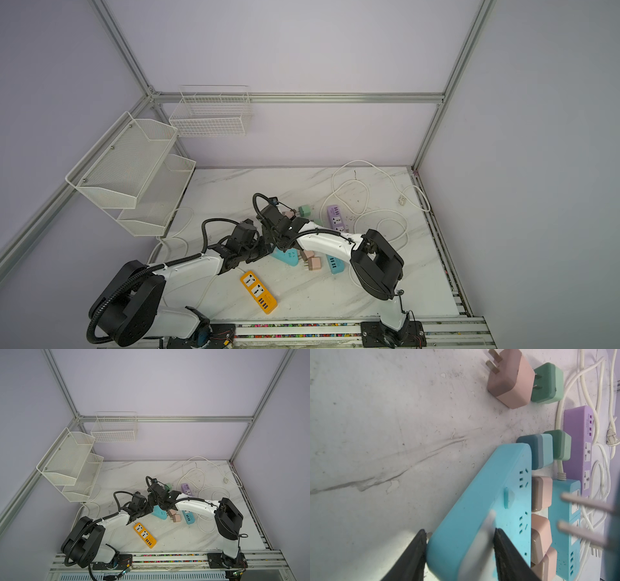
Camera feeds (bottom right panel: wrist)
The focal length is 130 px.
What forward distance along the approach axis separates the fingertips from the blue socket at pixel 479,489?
Looks like 3 centimeters.
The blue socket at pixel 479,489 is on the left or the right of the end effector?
Pretty sure it's right.
